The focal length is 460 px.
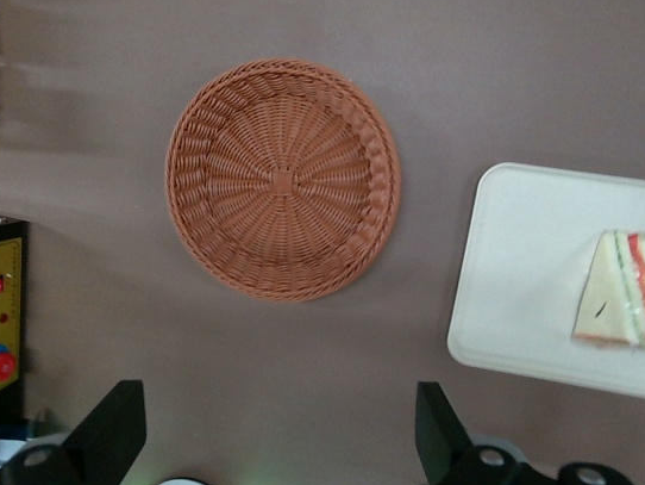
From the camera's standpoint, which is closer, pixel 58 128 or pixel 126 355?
pixel 58 128

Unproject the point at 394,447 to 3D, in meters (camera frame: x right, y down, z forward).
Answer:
(0.103, 0.292, 0.660)

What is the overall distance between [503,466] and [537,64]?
554mm

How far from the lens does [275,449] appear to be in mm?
690

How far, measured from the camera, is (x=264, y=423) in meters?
0.69

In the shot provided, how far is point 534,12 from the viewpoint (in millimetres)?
532

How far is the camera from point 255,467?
70.1 cm

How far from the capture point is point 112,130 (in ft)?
2.08

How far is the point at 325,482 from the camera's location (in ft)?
2.25

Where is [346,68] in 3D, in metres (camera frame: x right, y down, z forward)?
(0.030, -0.217, 0.574)

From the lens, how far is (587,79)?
53.6 centimetres

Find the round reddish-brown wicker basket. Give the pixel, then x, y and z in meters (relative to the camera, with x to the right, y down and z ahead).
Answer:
[282, 180], at (-0.052, -0.080, 0.597)

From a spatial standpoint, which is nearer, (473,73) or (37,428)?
(473,73)

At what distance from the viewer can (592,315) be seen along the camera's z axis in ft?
1.91

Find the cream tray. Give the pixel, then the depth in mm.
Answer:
(530,257), 583 mm

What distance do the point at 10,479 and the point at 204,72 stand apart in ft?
1.90

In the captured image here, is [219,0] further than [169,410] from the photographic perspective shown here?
No

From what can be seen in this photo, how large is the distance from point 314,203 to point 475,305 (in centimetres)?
24.8

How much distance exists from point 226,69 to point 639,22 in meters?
0.49

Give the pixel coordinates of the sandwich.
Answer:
(625, 293)
